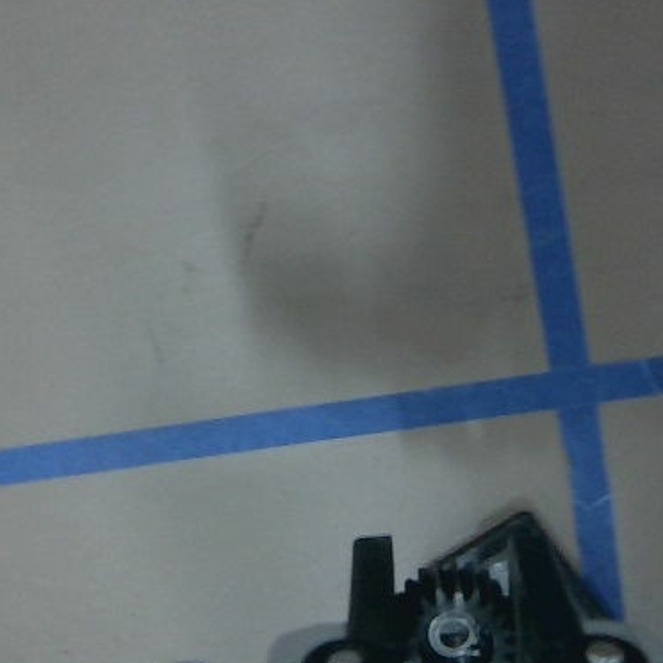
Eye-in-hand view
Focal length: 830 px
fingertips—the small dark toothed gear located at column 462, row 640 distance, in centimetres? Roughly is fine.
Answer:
1 centimetre.
